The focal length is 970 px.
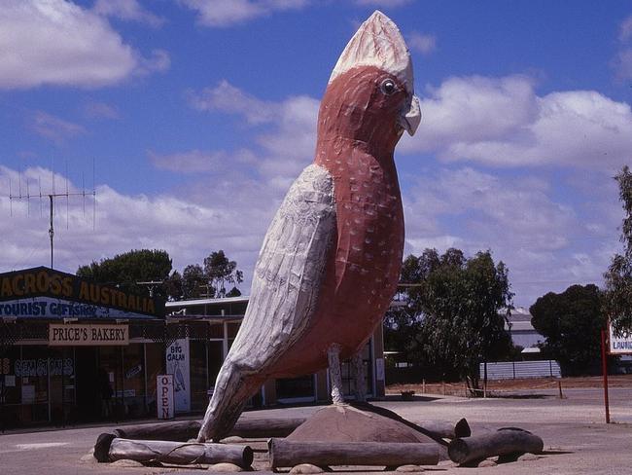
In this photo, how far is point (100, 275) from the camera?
75000 mm

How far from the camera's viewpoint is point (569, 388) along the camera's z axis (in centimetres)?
5006

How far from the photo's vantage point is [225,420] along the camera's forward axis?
16.0 metres

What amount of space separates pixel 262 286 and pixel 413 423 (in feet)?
10.9

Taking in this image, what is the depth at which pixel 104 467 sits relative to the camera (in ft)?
50.9

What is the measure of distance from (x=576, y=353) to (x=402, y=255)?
57739mm

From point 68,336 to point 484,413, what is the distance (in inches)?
504

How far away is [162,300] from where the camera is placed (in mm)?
32344

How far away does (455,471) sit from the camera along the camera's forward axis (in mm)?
13703

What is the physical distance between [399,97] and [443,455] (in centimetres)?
560

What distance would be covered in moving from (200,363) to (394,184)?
2157 cm

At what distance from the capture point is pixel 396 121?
1552 centimetres

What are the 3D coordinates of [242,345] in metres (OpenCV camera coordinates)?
(-1.19, 1.75, 15.77)

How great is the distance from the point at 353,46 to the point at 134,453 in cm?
747

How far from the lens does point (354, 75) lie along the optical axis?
51.0 feet

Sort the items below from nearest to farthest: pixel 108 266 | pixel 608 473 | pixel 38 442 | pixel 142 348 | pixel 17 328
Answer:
pixel 608 473 → pixel 38 442 → pixel 17 328 → pixel 142 348 → pixel 108 266

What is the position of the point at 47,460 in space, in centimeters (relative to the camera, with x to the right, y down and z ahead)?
(-481, 399, 1734)

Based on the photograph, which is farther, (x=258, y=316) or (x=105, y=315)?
(x=105, y=315)

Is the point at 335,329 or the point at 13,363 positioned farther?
the point at 13,363

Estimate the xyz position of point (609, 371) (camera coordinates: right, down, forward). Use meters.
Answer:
(20.92, 9.54, 69.25)

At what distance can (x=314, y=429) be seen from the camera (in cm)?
1459

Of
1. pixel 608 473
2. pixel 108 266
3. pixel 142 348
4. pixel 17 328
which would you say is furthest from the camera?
pixel 108 266

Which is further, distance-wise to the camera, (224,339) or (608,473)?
(224,339)
